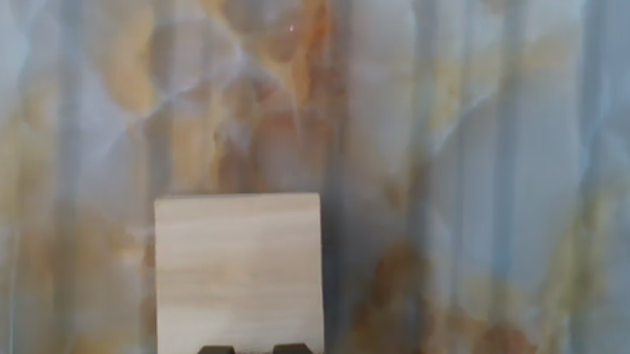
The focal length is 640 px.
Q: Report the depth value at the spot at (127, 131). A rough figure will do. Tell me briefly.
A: The spot at (127, 131) is at a depth of 11 in.
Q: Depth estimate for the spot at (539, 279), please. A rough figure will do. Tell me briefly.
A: The estimated depth of the spot at (539, 279) from the camera is 12 in.
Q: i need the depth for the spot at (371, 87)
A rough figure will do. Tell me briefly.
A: Measured from the camera, the spot at (371, 87) is 12 in away.
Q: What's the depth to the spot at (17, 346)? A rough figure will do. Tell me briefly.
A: The spot at (17, 346) is at a depth of 11 in.
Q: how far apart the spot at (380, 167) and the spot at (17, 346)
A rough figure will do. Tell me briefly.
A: As the crow flies, the spot at (380, 167) to the spot at (17, 346) is 7 in.
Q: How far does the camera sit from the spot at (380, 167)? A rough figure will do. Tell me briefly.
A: Looking through the camera, the spot at (380, 167) is about 12 in away.
